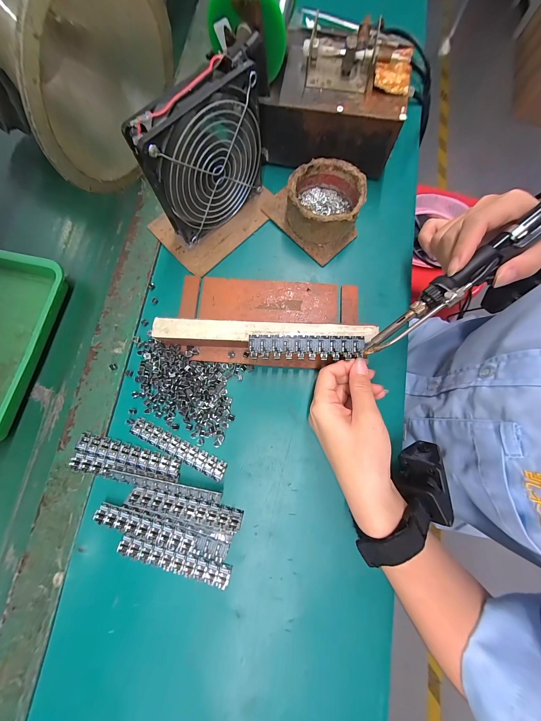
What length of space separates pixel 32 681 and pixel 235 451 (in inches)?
10.27

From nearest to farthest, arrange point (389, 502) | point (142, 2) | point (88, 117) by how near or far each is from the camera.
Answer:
point (389, 502)
point (142, 2)
point (88, 117)

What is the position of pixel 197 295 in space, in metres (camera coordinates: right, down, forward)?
(-0.085, -0.076, 0.289)

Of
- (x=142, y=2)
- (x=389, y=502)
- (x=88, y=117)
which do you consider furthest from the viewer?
(x=88, y=117)

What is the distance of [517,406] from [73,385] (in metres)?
0.417

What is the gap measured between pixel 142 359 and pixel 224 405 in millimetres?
105

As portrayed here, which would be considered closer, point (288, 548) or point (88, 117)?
point (288, 548)

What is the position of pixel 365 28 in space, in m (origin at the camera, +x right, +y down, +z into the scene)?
(0.094, -0.329, 0.245)

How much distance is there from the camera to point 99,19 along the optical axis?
23.1cm

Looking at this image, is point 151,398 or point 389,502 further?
point 151,398

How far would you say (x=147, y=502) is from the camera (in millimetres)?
238

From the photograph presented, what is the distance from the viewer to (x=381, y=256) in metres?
0.299

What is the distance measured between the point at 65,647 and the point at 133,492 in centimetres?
13.7

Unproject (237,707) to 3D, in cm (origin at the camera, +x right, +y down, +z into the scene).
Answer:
(-2.9, 30.1, 21.4)

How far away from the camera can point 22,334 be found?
0.285 meters

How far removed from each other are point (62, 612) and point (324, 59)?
599 millimetres

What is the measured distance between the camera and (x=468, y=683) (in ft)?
0.564

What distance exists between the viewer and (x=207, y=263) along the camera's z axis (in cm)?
29.7

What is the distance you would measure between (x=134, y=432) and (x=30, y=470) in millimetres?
117

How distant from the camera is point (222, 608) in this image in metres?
0.226

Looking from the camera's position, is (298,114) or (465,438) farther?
(298,114)

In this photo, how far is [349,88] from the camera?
0.258m

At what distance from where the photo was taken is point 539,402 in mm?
179
